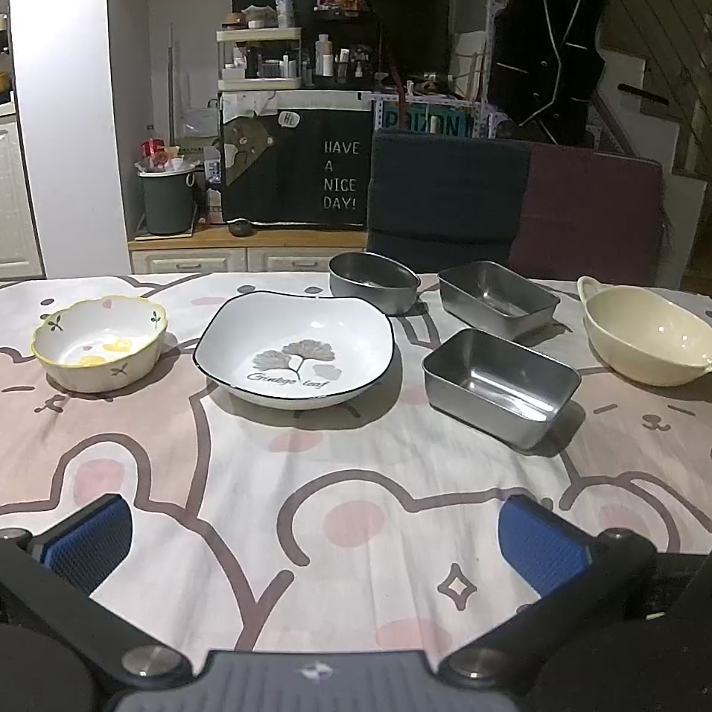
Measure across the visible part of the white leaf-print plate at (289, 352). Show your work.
True size ~ 18.8 cm
Opposite edges: (198, 345), (390, 359)
Apparent size = sqrt((390 - 198)**2 + (359 - 345)**2) = 193 px
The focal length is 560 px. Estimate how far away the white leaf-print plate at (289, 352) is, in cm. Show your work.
Depth = focal length * true size / apparent size = 560 * 18.8 / 193 = 54.5 cm
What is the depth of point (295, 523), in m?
0.40
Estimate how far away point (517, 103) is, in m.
1.85
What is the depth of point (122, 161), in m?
2.06
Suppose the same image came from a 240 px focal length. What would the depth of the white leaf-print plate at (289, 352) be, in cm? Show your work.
Depth = focal length * true size / apparent size = 240 * 18.8 / 193 = 23.4 cm
